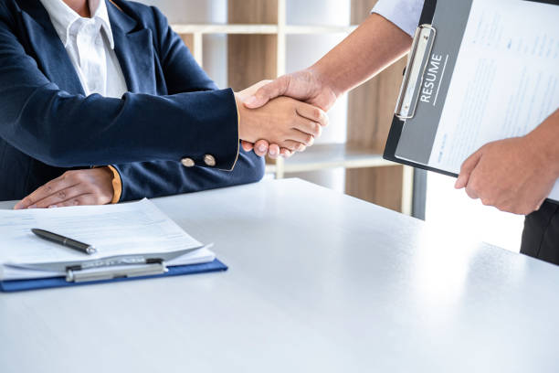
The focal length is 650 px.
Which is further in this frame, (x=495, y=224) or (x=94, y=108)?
(x=495, y=224)

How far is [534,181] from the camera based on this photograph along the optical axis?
3.06 ft

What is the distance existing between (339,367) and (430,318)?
0.55ft

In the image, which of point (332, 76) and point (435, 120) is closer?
point (435, 120)

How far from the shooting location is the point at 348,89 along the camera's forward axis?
153cm

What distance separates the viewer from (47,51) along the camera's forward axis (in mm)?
1459

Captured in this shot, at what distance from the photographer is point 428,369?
62 cm

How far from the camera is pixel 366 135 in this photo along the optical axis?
287 centimetres

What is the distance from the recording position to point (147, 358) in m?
0.62

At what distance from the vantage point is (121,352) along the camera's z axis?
64 cm

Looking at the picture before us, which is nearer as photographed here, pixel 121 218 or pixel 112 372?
pixel 112 372

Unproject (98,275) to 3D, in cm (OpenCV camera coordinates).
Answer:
(-23, 11, 82)

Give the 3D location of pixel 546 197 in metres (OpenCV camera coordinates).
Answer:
(0.39, 0.02, 0.95)

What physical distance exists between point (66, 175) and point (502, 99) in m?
0.83

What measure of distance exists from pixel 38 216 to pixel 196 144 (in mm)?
299

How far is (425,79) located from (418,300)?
1.38 feet

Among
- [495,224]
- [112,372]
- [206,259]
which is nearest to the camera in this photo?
[112,372]

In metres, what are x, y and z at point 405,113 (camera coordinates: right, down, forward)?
(0.21, -0.12, 1.08)

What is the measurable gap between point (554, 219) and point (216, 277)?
0.58 m

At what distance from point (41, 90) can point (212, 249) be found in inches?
21.7

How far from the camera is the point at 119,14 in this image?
1646 millimetres

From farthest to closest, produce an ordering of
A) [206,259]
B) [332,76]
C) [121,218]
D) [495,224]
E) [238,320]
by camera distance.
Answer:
[495,224] > [332,76] > [121,218] > [206,259] > [238,320]

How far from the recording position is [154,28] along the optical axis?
1.72m
